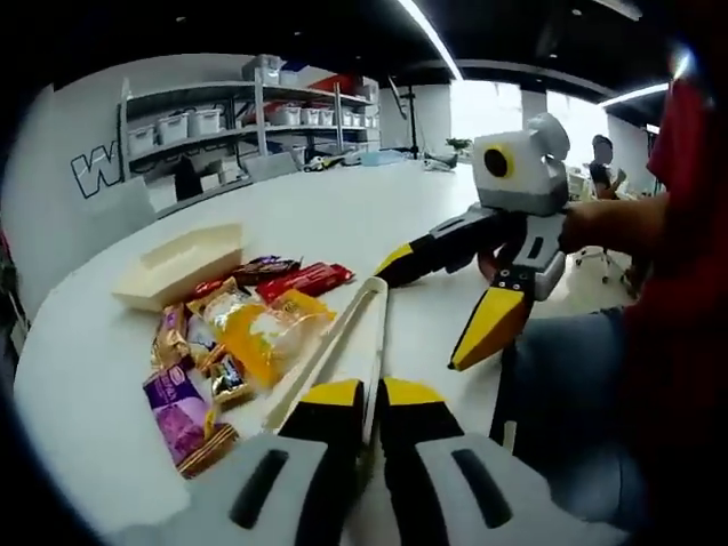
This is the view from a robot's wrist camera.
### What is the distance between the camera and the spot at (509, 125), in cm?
354.8 centimetres

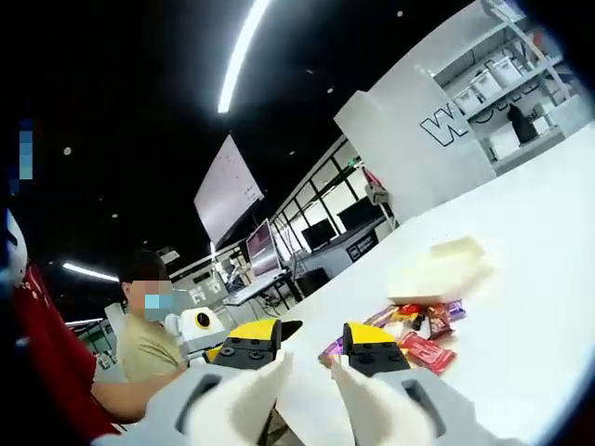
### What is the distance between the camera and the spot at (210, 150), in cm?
232.8 centimetres

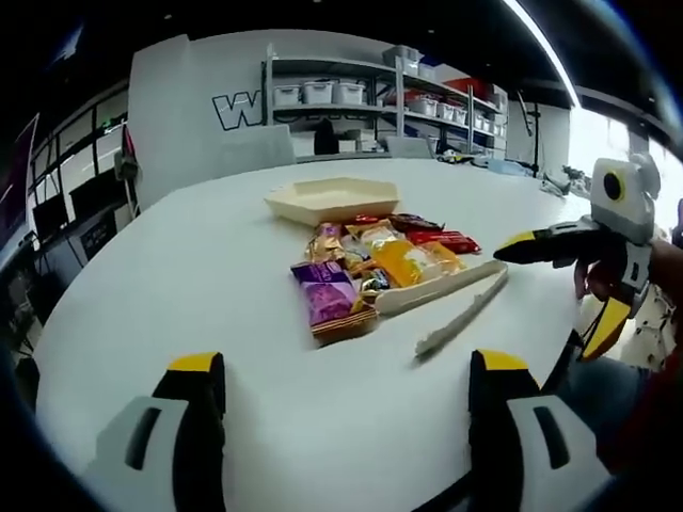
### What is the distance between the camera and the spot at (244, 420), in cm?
8.3 centimetres

